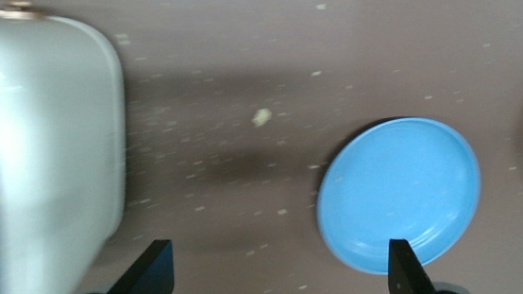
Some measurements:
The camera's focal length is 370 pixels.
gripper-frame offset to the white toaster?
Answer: Left: 6.0 inches, up: 2.8 inches, forward: 3.3 inches
